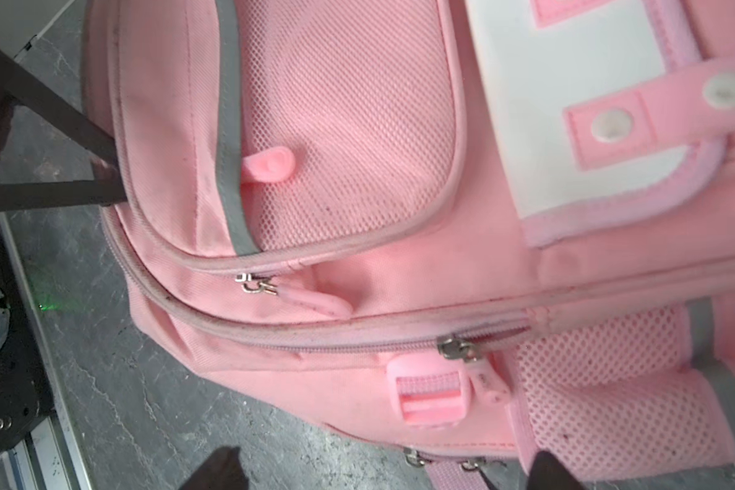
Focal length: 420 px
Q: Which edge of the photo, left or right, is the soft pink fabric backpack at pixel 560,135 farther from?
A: left
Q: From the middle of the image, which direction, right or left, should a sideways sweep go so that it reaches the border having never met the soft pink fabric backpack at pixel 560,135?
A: left
